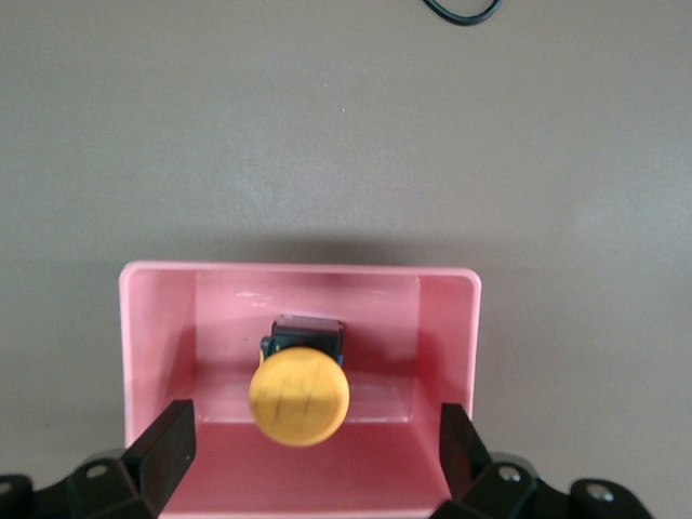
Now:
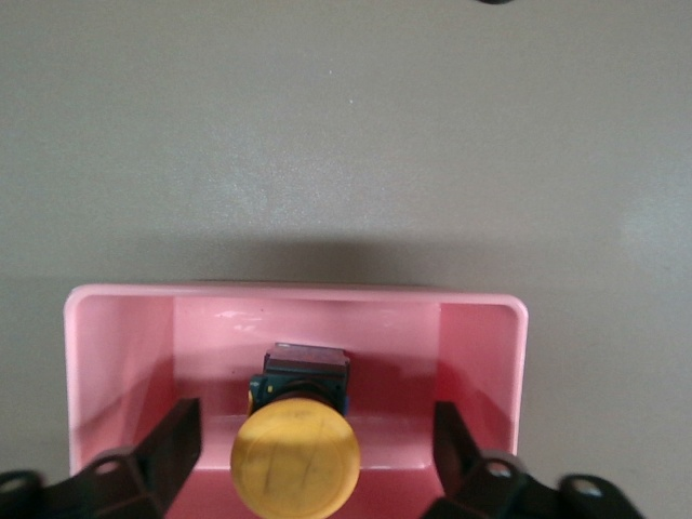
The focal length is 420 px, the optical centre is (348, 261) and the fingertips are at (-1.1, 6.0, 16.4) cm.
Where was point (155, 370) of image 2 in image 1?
[182, 336]
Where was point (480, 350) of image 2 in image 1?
[447, 317]
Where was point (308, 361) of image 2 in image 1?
[309, 327]
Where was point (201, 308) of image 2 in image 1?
[218, 286]
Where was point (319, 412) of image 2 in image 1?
[316, 357]
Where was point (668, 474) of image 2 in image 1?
[617, 426]
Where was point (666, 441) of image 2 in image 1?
[615, 398]
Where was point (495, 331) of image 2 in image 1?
[457, 300]
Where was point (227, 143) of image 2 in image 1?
[239, 146]
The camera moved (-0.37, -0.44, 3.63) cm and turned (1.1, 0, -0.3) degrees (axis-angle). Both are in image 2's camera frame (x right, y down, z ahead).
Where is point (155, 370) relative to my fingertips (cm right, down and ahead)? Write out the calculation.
In image 1: (182, 336)
Lens distortion: small
Corrected for the turn = (182, 336) rotated by (-1.1, 0, 0.3) degrees = (181, 343)
Disparity in y = 343 - 370 = -27 px
Pixels from centre = 343 - 261 = 82 px
Depth = (focal length · move down - pixels from centre · move ahead) / disparity = (420 · (-0.44) - 82 · 3.63) / (-27) = (-184.8 - 297.66) / (-27) = -482.46 / (-27) = 17.9 cm
Right of the camera = (x - centre x) · depth / focal length = (155 - 348) · 17.9 / 420 = -8.2 cm
Down from the camera = (y - centre y) · depth / focal length = (370 - 261) · 17.9 / 420 = 4.6 cm
Offset = (right, down, depth) - fingertips = (-8.2, 4.6, 17.9) - (-1.1, 6.0, 16.4) = (-7.1, -1.4, 1.5) cm
If I closed now, would that point be between the fingertips? no
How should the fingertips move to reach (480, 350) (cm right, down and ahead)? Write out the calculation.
In image 1: (447, 317)
Lens distortion: small
Corrected for the turn = (447, 317) rotated by (-1.1, 0, 0.3) degrees = (447, 326)
Disparity in x = 447 - 480 = -33 px
Pixels from centre = 447 - 348 = 99 px
Depth = (focal length · move right - pixels from centre · move ahead) / disparity = (420 · (-0.37) - 99 · 3.63) / (-33) = (-155.4 - 359.37) / (-33) = -514.77 / (-33) = 15.6 cm
Right of the camera = (x - centre x) · depth / focal length = (480 - 348) · 15.6 / 420 = 4.9 cm
Down from the camera = (y - centre y) · depth / focal length = (350 - 261) · 15.6 / 420 = 3.3 cm
Offset = (right, down, depth) - fingertips = (4.9, 3.3, 15.6) - (-1.1, 6.0, 16.4) = (6.0, -2.7, -0.8) cm
If I closed now, would that point be between the fingertips? no
